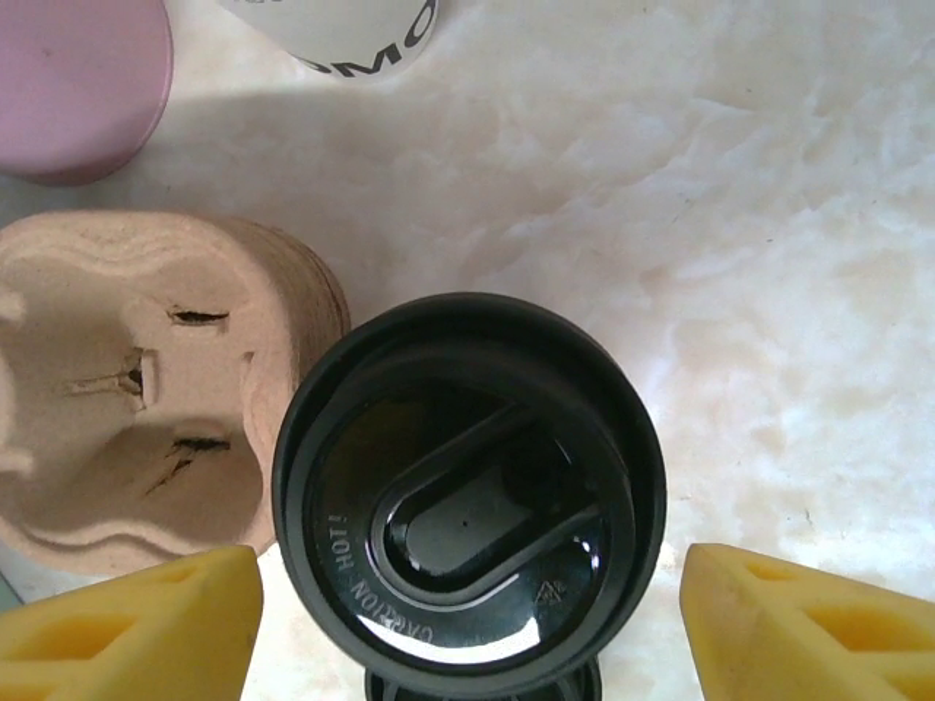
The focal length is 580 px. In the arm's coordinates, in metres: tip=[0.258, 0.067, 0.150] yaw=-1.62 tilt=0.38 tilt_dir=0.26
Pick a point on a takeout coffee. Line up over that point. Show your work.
Takeout coffee: at (468, 497)
Where the gripper would land: (483, 525)
Gap right in the image ≈ -0.003 m
Gap up in the image ≈ 0.006 m
Image right, in the arm's axes = (cos(yaw), sin(yaw)) = (cos(-1.62), sin(-1.62)) = (-0.049, -0.999)
Image up, in the arm's axes = (-sin(yaw), cos(yaw)) = (0.999, -0.049)
Move = gap right × image right + gap up × image up = -0.003 × (-0.049, -0.999) + 0.006 × (0.999, -0.049) = (0.006, 0.003) m
New position = tip + move = (0.258, 0.067) + (0.006, 0.003) = (0.264, 0.070) m
Distance to move = √(0.006² + 0.003²) = 0.007 m
Already lined up (within 0.02 m)? 0.007 < 0.02, so yes
